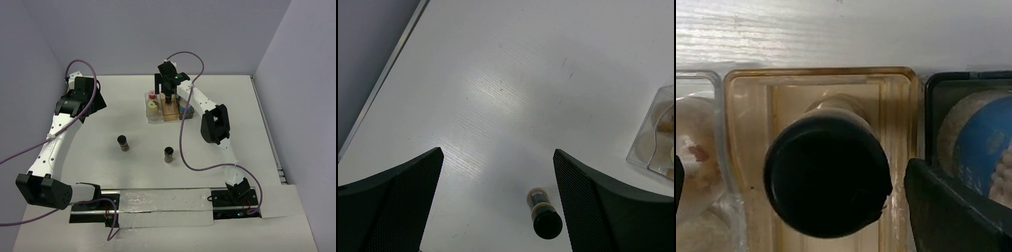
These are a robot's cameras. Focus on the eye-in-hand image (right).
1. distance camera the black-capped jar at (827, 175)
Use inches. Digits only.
5.1
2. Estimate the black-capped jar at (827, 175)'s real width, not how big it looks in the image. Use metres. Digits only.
0.040
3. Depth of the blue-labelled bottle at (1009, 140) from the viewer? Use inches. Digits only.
5.4
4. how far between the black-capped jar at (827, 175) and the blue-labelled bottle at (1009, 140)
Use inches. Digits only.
2.5
